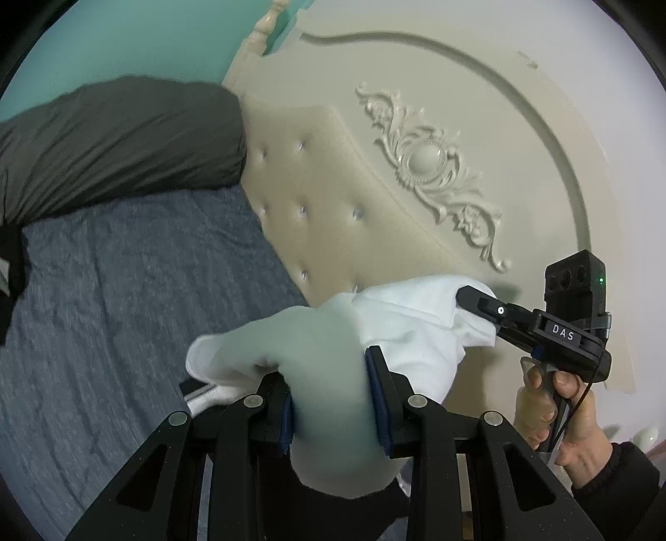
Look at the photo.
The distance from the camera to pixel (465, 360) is 369 mm.
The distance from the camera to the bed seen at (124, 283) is 370 mm.
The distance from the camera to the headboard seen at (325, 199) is 466 mm.
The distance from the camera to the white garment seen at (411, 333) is 136 mm.
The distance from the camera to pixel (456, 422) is 66 mm.
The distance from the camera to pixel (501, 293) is 314 mm.
